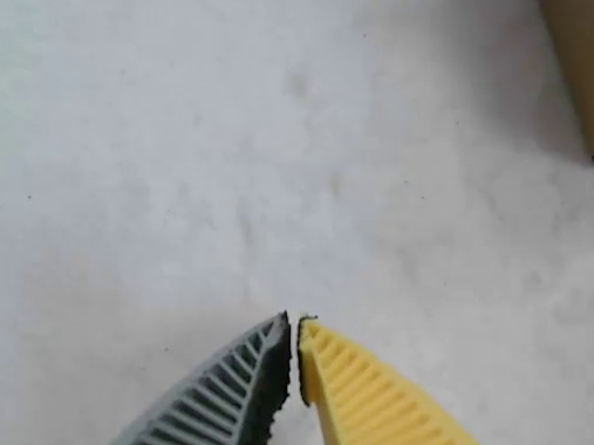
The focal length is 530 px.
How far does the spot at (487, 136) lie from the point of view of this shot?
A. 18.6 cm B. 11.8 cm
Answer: A.
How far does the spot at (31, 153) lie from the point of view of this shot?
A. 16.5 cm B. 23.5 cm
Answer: B.
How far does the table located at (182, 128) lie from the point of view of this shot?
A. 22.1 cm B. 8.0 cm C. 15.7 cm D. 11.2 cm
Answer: A.
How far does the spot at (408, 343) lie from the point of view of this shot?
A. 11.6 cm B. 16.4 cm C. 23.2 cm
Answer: B.
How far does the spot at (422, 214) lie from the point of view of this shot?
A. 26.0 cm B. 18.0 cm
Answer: B.
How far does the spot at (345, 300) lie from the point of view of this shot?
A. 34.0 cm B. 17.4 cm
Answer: B.
